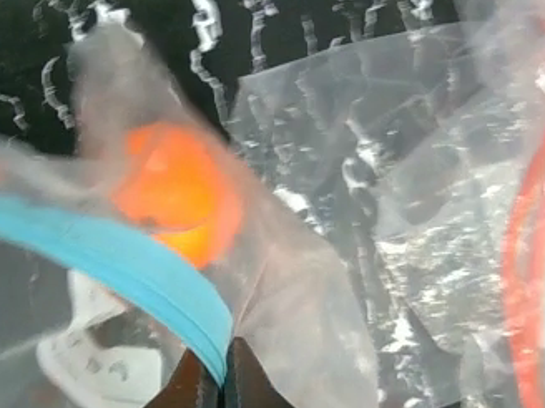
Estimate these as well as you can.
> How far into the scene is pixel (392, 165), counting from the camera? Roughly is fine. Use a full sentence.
From the lens, pixel (392, 165) is about 43 cm away.
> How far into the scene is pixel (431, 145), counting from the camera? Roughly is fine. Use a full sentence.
From the lens, pixel (431, 145) is about 44 cm away.
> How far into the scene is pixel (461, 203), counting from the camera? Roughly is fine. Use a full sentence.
From the lens, pixel (461, 203) is about 43 cm away.
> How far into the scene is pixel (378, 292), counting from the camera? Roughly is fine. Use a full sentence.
From the lens, pixel (378, 292) is about 42 cm away.
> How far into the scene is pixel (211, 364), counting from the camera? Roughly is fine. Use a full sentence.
From the lens, pixel (211, 364) is about 12 cm away.
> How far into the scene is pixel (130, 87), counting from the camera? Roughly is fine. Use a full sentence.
From the lens, pixel (130, 87) is about 38 cm away.
